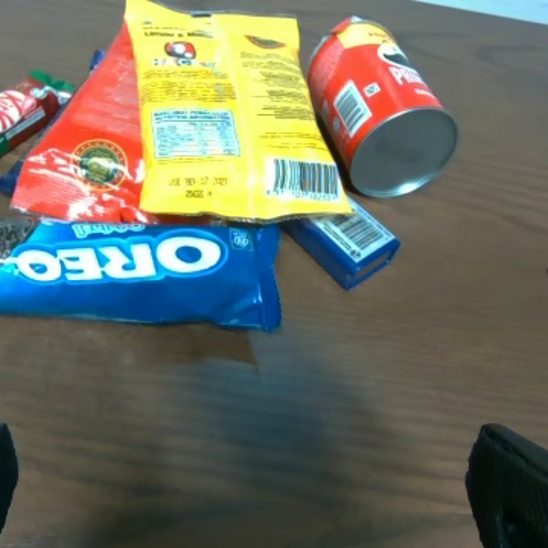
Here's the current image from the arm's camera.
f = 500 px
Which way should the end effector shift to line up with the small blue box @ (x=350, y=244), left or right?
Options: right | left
right
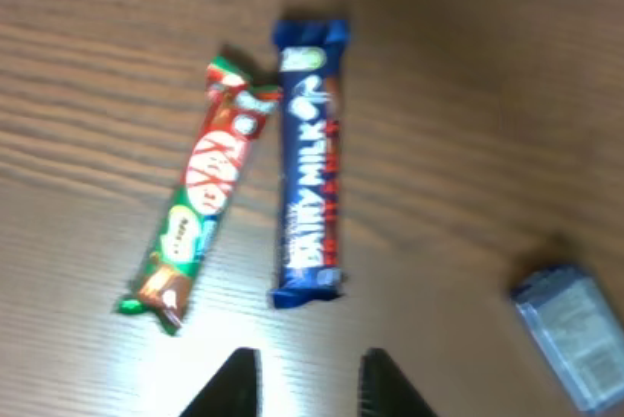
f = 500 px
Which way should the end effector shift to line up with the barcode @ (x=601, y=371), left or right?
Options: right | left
right
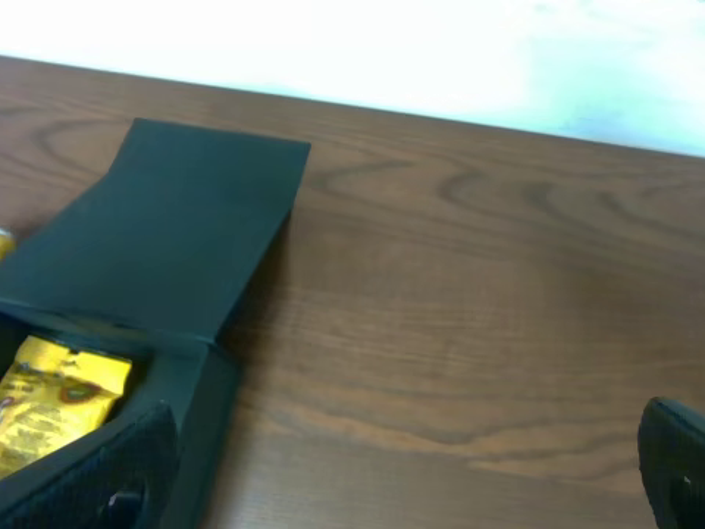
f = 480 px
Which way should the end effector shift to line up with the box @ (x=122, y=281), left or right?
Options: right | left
left
